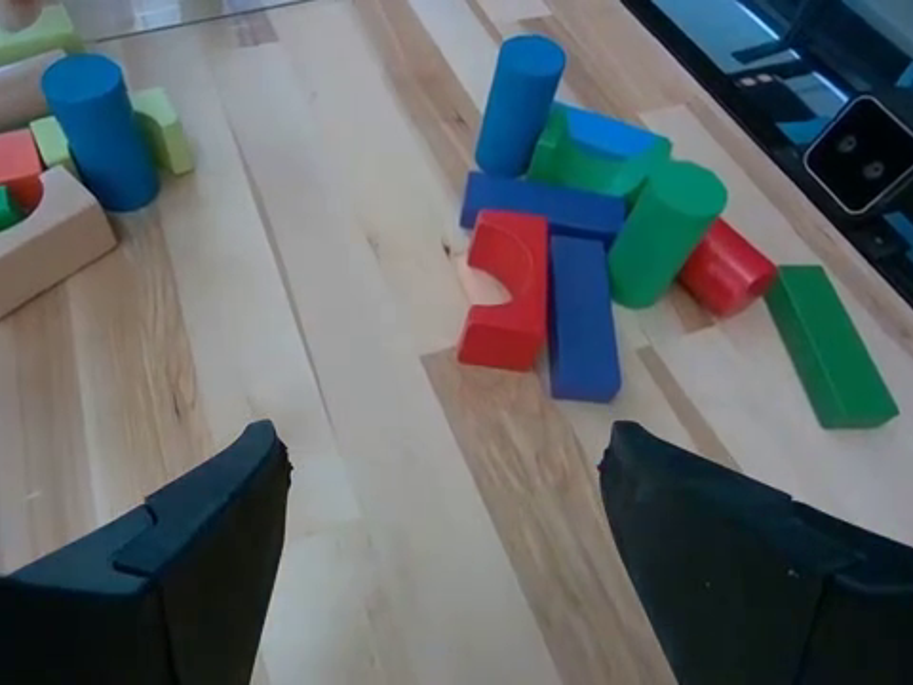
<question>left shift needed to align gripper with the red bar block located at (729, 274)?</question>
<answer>No.</answer>
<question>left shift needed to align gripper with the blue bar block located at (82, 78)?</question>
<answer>Yes.</answer>
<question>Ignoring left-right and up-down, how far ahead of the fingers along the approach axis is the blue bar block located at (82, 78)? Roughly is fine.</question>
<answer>To be level with the blue bar block located at (82, 78), the gripper must still advance 0.16 m.</answer>
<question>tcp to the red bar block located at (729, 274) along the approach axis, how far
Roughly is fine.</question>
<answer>The axial distance from the jaws to the red bar block located at (729, 274) is 0.16 m.</answer>
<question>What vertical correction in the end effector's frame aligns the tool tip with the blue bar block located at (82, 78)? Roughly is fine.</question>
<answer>In the tool frame, the vertical correction needed to align with the blue bar block located at (82, 78) is 0.07 m up.</answer>
